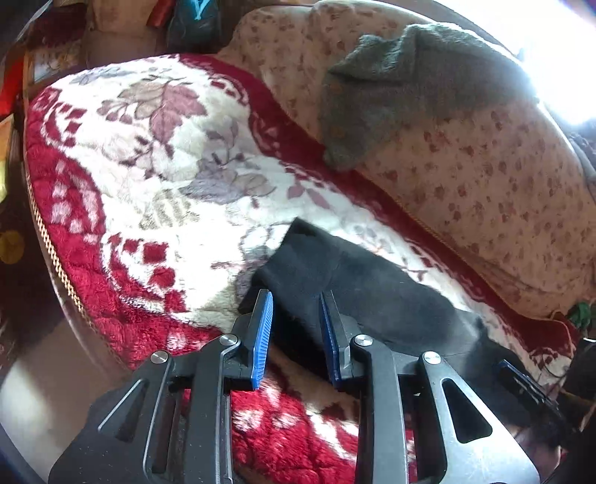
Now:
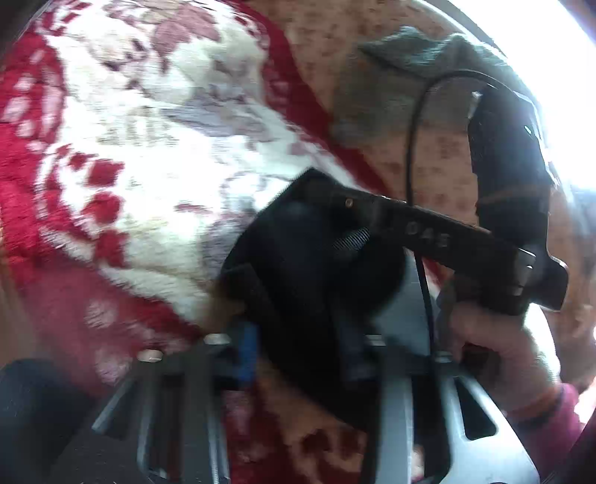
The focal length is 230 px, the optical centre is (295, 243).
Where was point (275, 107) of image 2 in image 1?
[270, 154]
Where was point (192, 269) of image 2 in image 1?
[230, 305]
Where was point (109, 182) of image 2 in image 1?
[161, 259]
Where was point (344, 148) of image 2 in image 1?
[339, 171]
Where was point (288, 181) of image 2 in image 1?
[288, 224]
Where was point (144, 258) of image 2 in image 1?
[198, 303]
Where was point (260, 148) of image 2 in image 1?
[262, 203]
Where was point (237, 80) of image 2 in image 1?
[231, 141]
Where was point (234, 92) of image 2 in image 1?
[232, 153]
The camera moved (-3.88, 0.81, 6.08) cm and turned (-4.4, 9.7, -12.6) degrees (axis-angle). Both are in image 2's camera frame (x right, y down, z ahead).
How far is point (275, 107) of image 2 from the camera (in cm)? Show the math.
Same point in image 1: (270, 154)
Lens distortion: too large to triangulate
Depth: about 33.1 cm
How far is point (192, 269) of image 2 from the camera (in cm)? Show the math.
Same point in image 1: (230, 305)
Lens distortion: too large to triangulate
Depth: about 11.5 cm
